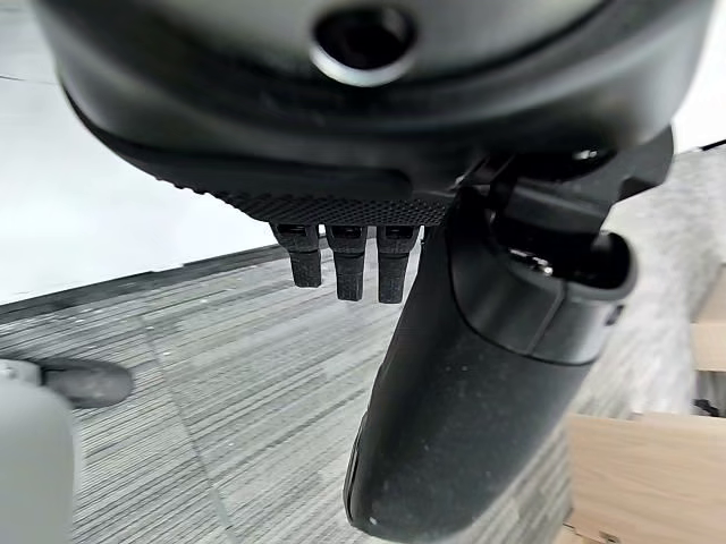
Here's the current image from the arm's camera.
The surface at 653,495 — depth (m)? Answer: 1.019 m
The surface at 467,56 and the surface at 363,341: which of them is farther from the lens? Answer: the surface at 363,341
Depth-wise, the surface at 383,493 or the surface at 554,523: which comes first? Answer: the surface at 383,493
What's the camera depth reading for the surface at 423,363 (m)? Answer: 0.073 m
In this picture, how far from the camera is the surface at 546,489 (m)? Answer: 1.219 m
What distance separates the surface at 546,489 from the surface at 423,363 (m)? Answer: 1.461 m
